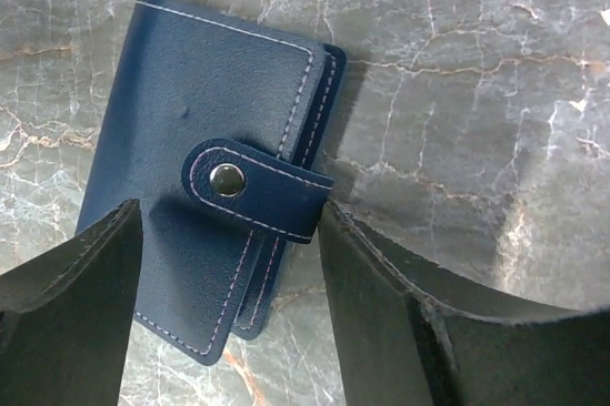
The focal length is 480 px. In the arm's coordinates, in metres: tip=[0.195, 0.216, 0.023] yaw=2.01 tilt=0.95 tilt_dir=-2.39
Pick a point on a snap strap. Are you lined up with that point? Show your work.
Snap strap: at (257, 188)
Spot straight below the gripper: (230, 208)
Error right in the picture ≈ 0.012 m
Error up in the picture ≈ 0.007 m
Picture right, in the arm's axes = (cos(yaw), sin(yaw)) = (cos(2.01), sin(2.01)) = (-0.425, 0.905)
Picture up, in the arm's axes = (-sin(yaw), cos(yaw)) = (-0.905, -0.425)
Move = error right · picture right + error up · picture up = 0.012 · (-0.425, 0.905) + 0.007 · (-0.905, -0.425) = (-0.011, 0.008) m
Goal = tip + move = (0.195, 0.216) + (-0.011, 0.008) = (0.184, 0.224) m
Distance to move = √((-0.011)² + 0.008²) = 0.014 m
Lined up (within 0.02 m)? 0.014 < 0.02, so yes
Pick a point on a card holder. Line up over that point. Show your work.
Card holder: at (200, 99)
Spot straight below the gripper: (230, 208)
Error right in the picture ≈ -0.009 m
Error up in the picture ≈ 0.034 m
Picture right, in the arm's axes = (cos(yaw), sin(yaw)) = (cos(2.01), sin(2.01)) = (-0.425, 0.905)
Picture up, in the arm's axes = (-sin(yaw), cos(yaw)) = (-0.905, -0.425)
Move = error right · picture right + error up · picture up = -0.009 · (-0.425, 0.905) + 0.034 · (-0.905, -0.425) = (-0.027, -0.023) m
Goal = tip + move = (0.195, 0.216) + (-0.027, -0.023) = (0.168, 0.193) m
Distance to move = √((-0.027)² + (-0.023)²) = 0.035 m
Lined up before the move (within 0.02 m)? 0.035 ≥ 0.02, so no
